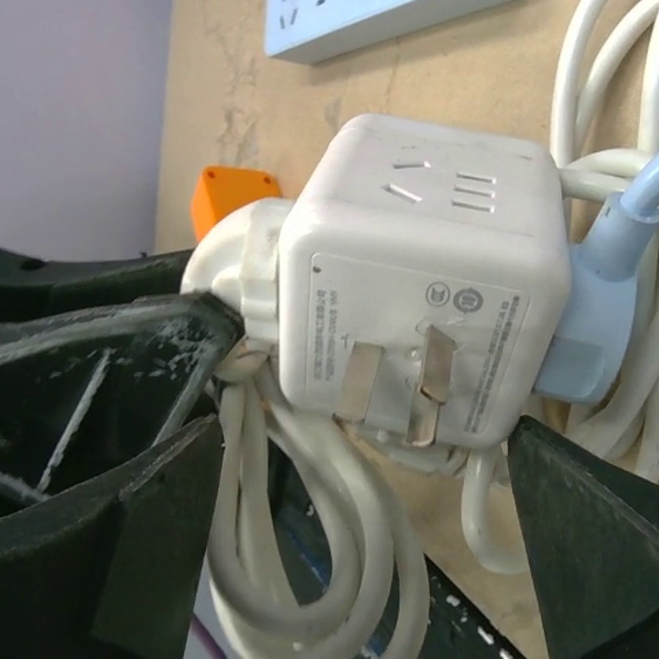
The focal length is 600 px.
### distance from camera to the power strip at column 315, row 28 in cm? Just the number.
28.5

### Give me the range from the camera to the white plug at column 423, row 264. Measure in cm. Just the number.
10.6

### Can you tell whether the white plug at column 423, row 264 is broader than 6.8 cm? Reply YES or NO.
NO

